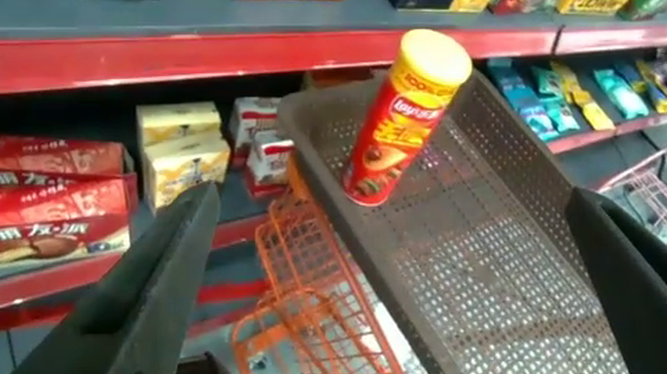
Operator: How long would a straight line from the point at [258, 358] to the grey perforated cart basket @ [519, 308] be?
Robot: 30.1 in
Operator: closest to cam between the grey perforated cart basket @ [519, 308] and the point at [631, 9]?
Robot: the grey perforated cart basket @ [519, 308]
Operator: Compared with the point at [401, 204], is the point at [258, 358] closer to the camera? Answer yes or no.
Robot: no
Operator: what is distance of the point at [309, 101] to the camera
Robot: 20.7 in
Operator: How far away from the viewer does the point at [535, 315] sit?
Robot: 21.8 in
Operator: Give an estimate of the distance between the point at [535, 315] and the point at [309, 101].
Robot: 15.1 in
